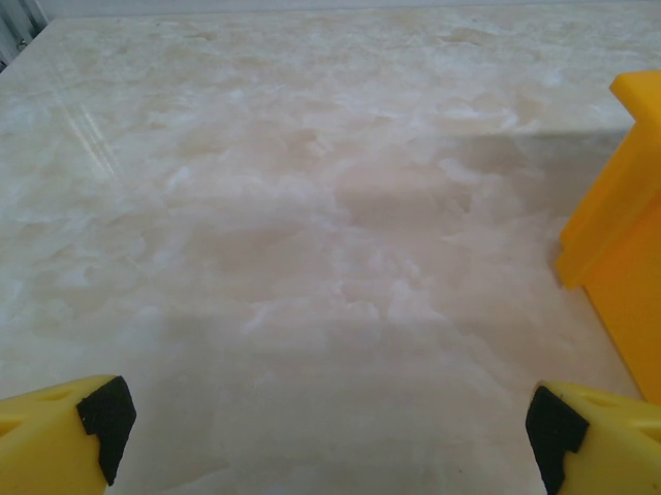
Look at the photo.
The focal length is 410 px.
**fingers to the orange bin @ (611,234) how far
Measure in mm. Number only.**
123

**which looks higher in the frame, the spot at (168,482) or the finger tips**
the finger tips

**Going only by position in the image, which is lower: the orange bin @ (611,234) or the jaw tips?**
the jaw tips

